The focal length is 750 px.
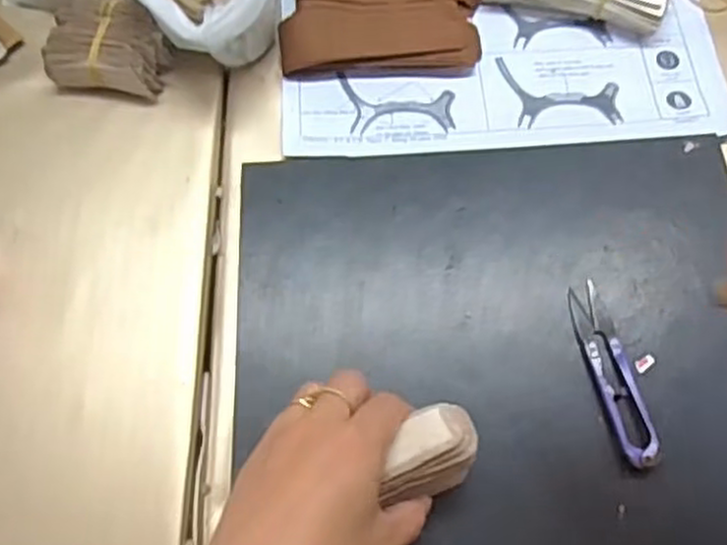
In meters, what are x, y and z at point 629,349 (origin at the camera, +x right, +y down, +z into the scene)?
(0.147, 0.042, 0.417)

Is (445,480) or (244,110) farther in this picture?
(244,110)

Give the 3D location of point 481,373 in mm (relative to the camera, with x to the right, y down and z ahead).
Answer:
(65, 55, 415)

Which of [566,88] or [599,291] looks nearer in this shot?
[599,291]

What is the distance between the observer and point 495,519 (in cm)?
38.8

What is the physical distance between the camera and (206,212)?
478 mm

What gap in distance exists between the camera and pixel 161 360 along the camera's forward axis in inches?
17.38

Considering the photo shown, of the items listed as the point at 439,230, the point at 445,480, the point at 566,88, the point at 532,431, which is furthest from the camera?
the point at 566,88

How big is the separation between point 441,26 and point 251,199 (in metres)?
0.181

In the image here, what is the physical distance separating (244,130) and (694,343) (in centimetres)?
31.0

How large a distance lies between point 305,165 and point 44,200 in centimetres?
16.8

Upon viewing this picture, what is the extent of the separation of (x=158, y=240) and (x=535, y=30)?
0.979 feet

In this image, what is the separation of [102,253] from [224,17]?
0.163 metres

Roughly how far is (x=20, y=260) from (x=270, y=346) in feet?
0.564

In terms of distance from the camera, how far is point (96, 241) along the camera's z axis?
1.528 ft

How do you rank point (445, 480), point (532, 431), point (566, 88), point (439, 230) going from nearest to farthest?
point (445, 480) < point (532, 431) < point (439, 230) < point (566, 88)

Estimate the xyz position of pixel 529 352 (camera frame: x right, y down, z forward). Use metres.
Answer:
(0.092, 0.044, 0.418)

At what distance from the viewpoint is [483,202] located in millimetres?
451

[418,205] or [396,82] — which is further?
[396,82]

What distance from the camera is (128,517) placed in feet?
1.339

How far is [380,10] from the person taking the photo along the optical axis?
0.505m

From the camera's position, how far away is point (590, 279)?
43.1 centimetres

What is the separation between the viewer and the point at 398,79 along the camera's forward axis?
1.689 feet
